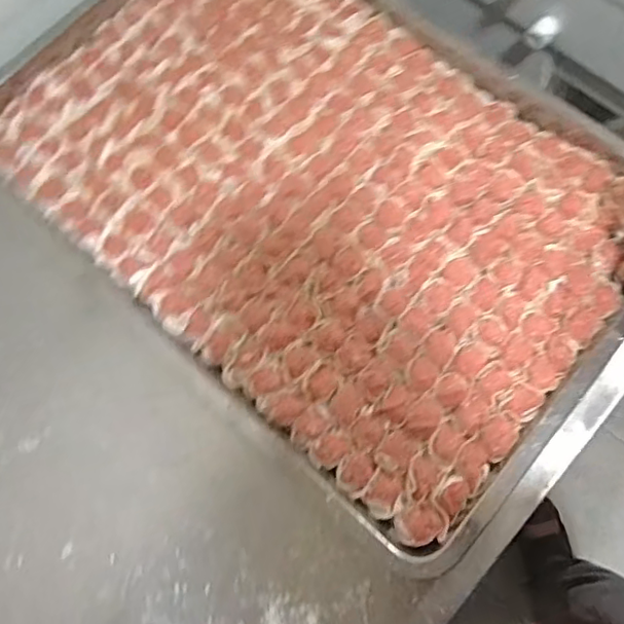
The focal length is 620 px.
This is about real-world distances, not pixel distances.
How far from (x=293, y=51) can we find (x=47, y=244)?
0.285m

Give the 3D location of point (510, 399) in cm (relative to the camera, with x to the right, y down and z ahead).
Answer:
(15.5, 6.8, 47.3)

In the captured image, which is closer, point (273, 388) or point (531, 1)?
point (273, 388)

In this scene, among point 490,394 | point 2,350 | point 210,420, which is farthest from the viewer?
point 2,350

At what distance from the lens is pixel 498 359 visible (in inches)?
19.07

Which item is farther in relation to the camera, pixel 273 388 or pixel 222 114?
pixel 222 114

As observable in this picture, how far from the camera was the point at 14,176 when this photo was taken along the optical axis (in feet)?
1.956

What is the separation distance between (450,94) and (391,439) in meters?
0.321

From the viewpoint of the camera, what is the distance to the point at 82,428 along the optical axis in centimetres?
55.0

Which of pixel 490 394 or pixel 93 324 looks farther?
pixel 93 324

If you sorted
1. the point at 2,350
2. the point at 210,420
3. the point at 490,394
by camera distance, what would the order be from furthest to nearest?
the point at 2,350 → the point at 210,420 → the point at 490,394

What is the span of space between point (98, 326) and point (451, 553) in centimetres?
34.1

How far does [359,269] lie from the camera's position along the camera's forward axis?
1.737 feet

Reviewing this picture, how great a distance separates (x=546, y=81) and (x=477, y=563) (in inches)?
21.43

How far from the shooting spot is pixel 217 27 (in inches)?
24.29

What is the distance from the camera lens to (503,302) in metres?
0.497

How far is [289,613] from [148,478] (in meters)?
0.154

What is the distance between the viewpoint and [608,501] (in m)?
1.174

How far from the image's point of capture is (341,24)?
0.600 metres

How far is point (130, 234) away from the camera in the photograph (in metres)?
0.567

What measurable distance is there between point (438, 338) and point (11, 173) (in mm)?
409

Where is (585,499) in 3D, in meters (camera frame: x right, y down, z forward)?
(0.540, 0.370, 1.187)

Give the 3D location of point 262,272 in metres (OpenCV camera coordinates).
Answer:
(-0.040, -0.033, 0.540)
